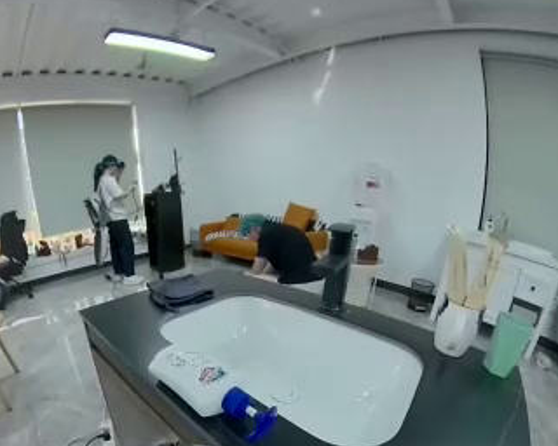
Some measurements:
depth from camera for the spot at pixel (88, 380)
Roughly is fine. 1.0 meters.
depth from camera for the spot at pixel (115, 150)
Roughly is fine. 3.6 meters.
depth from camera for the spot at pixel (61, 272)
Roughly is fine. 2.8 meters.
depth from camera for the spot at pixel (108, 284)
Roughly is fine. 2.7 meters.
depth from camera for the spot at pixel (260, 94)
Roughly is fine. 3.8 meters.
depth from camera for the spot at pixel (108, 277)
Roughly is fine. 2.8 meters.
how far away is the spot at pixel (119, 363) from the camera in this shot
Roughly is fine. 0.3 meters.
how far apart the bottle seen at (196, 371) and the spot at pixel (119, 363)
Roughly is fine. 0.2 meters.
